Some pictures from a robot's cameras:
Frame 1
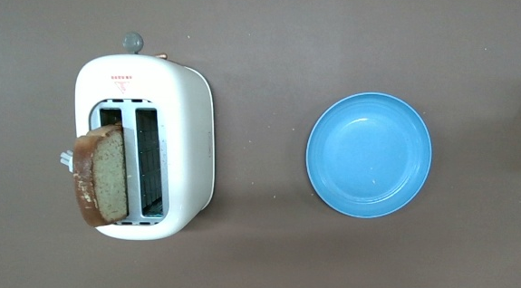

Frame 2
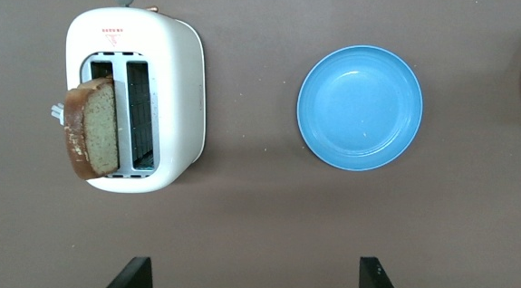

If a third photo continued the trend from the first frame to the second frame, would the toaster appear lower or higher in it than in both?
higher
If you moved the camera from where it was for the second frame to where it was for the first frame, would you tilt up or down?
up
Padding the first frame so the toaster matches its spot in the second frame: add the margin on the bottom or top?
bottom
